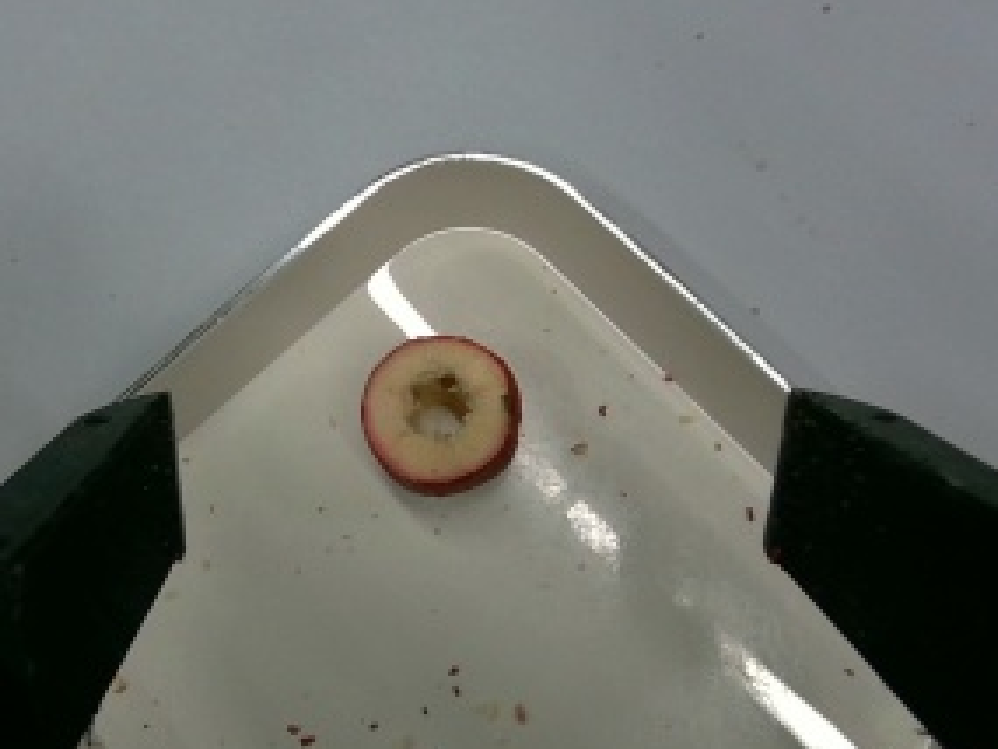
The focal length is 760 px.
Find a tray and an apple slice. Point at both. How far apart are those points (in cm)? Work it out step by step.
Tray: at (537, 635), depth ≈ 14.1 cm
Apple slice: at (439, 404), depth ≈ 14.1 cm
Gap across the image ≈ 4.7 cm
Depth gap = 14.1 - 14.1 = 0.0 cm
Distance = sqrt(gap across the image^2 + depth gap^2) = sqrt(4.7^2 + 0.0^2) = 4.7 cm
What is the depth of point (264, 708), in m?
0.14
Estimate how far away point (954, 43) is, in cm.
16.3
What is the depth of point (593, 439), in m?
0.15
